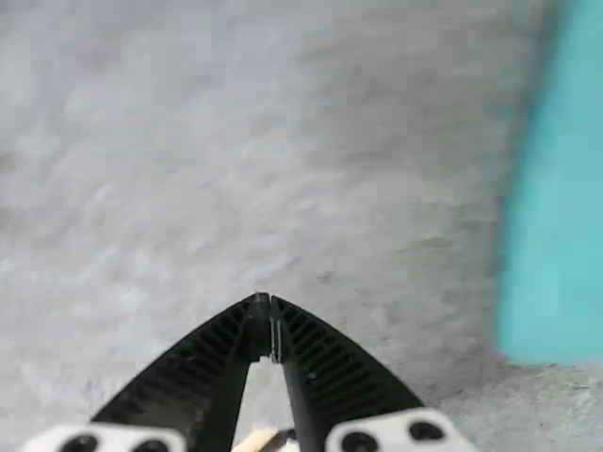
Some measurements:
(1) Checking: how far is the surface at (486, 419) from my camera right now? Reply in plain English.
Solution: It's 0.25 meters away.
(2) Tell me how much more distant the surface at (118, 326) is than the surface at (143, 407). Reply in plain English.
Solution: The surface at (118, 326) sits 0.12 meters further back.
(3) Given the surface at (20, 173) and the surface at (420, 338), return the one farther from the camera. Reply in plain English.
Solution: The surface at (420, 338) is further.
(4) How far is the surface at (57, 329) from where the picture was taken? Reply in plain English.
Solution: About 0.20 meters from the camera.
(5) Any idea how far the surface at (118, 326) is from the surface at (486, 419)? Reply in plain English.
Solution: Best guess: 0.21 meters.
(6) Is the surface at (411, 168) less than 0.067 meters away from where the picture was taken? Write 1 for yes and 0 for no.
Solution: 0
